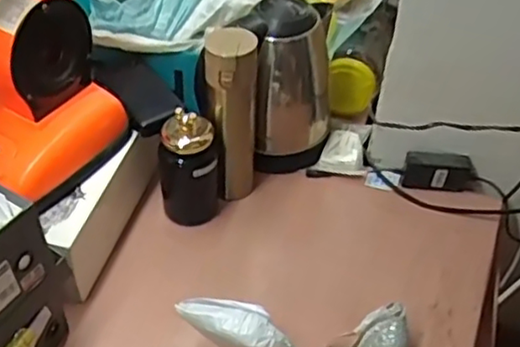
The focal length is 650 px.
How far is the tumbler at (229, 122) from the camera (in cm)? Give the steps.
Edge pixels: (230, 27), (230, 201)
Real size ≈ 23.3 cm
Apparent size = 201 − 27 = 174 px
Distance = focal length × real size ÷ apparent size = 650 × 23.3 ÷ 174 = 87.0 cm
